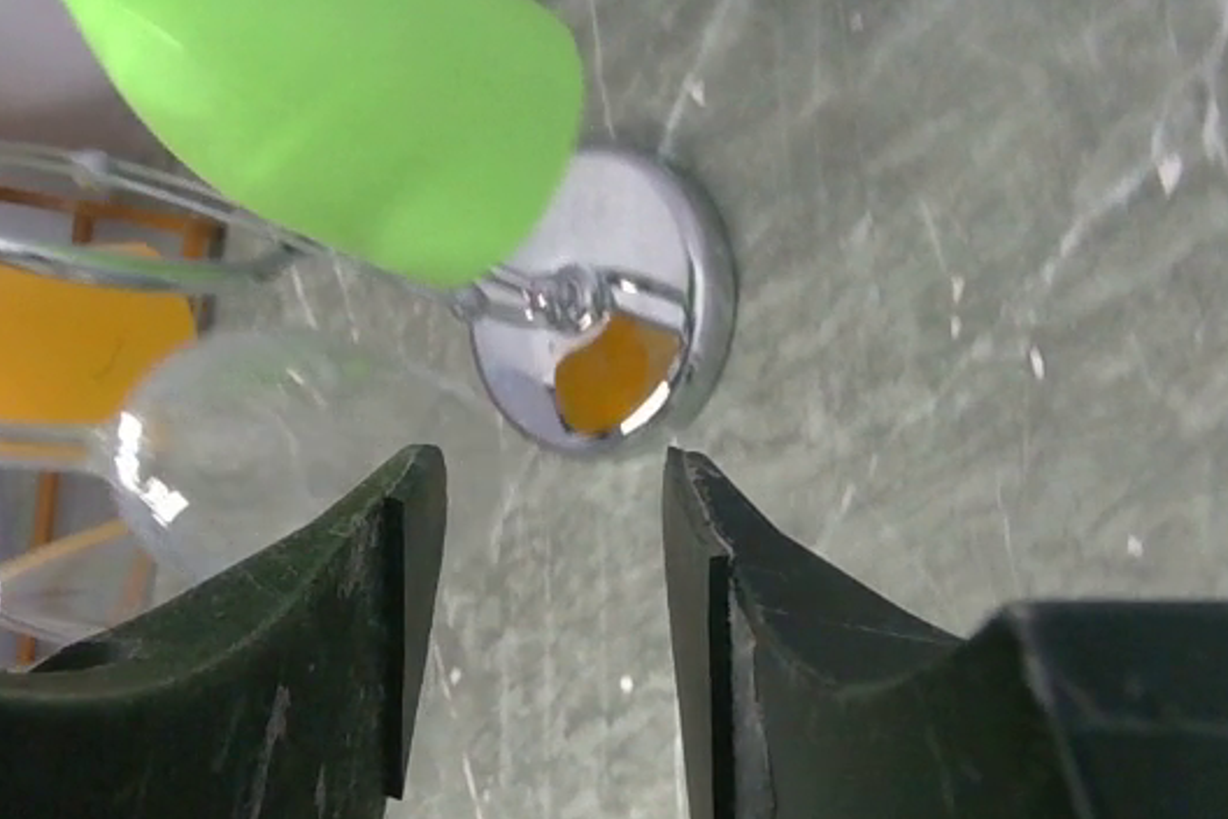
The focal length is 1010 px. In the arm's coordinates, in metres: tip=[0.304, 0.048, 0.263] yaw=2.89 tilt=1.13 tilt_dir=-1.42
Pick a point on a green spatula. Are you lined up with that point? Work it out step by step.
Green spatula: pixel (352, 80)
Going straight down, the gripper lands at: (1054, 461)
Offset right in the picture ≈ -0.070 m
Offset up in the picture ≈ 0.081 m
Picture right, in the arm's axes = (cos(yaw), sin(yaw)) = (cos(2.89), sin(2.89)) = (-0.969, 0.249)
Picture up, in the arm's axes = (-sin(yaw), cos(yaw)) = (-0.249, -0.969)
Move = offset right × picture right + offset up × picture up = -0.070 × (-0.969, 0.249) + 0.081 × (-0.249, -0.969) = (0.048, -0.096) m
Goal = tip + move = (0.304, 0.048) + (0.048, -0.096) = (0.352, -0.048) m
Distance to move = √(0.048² + (-0.096)²) = 0.107 m
Lined up (within 0.02 m)? 0.107 ≥ 0.02, so no
